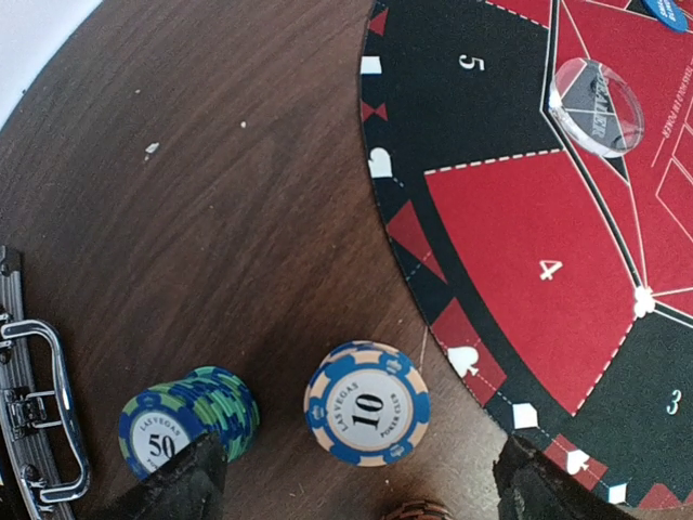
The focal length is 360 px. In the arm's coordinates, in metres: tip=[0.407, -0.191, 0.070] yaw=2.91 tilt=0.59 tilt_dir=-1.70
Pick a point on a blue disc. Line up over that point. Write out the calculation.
Blue disc: at (369, 403)
Where the gripper would land: (364, 440)
Offset right in the image: about 0.001 m
Offset up in the image: about 0.013 m
Image right, in the arm's axes = (cos(yaw), sin(yaw)) = (cos(2.91), sin(2.91)) = (-0.973, 0.230)
Image up, in the arm's axes = (-sin(yaw), cos(yaw)) = (-0.230, -0.973)
Move = offset right * image right + offset up * image up = 0.001 * (-0.973, 0.230) + 0.013 * (-0.230, -0.973) = (-0.004, -0.012) m
Target = tip + move = (0.407, -0.191) + (-0.004, -0.012) = (0.403, -0.203) m
Length of the move = sqrt((-0.004)^2 + (-0.012)^2) = 0.013 m
Already lined up (within 0.02 m)? 0.013 < 0.02, so yes
